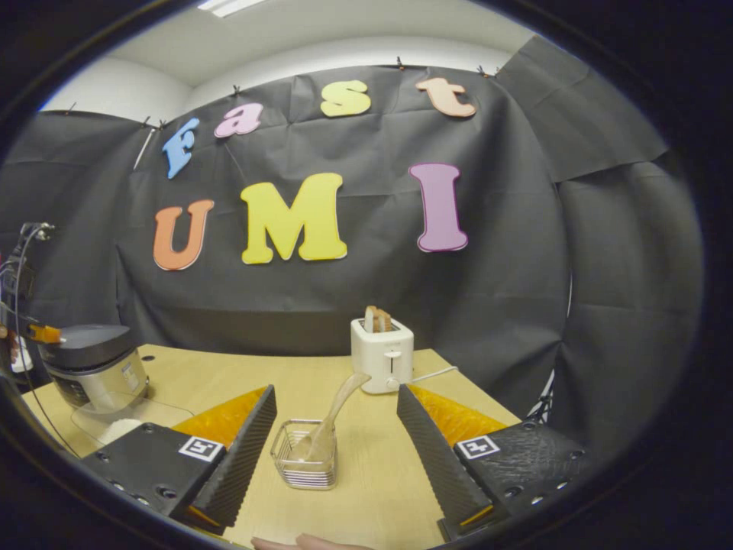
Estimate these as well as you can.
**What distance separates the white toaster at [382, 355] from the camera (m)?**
0.508 m

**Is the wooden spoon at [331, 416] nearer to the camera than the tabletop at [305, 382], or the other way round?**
The wooden spoon

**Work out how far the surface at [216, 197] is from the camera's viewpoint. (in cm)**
81.3 cm

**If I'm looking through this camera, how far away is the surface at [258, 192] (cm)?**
77.8 cm

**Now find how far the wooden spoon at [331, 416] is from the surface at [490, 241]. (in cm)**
70.1 cm

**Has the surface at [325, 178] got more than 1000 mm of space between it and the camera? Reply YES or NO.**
NO

